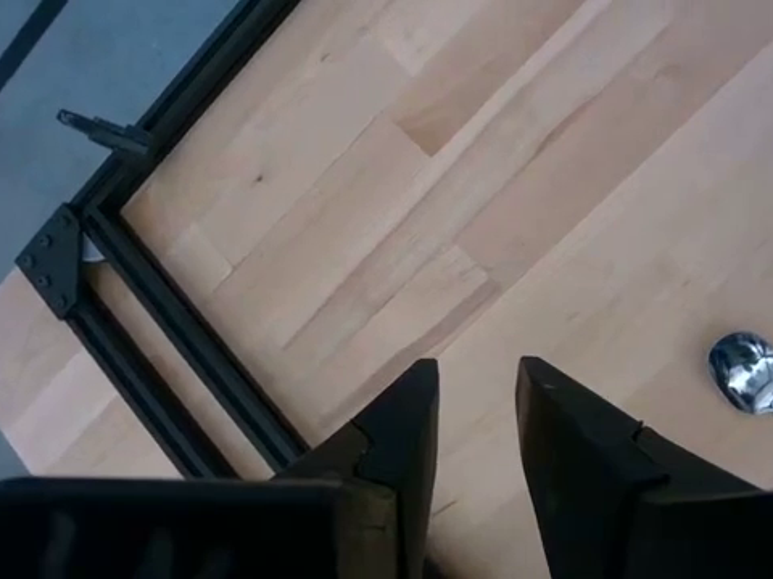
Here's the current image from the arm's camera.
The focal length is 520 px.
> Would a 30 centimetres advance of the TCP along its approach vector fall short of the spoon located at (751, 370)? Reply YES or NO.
NO
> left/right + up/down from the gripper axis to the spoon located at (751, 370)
0.166 metres right / 0.079 metres down
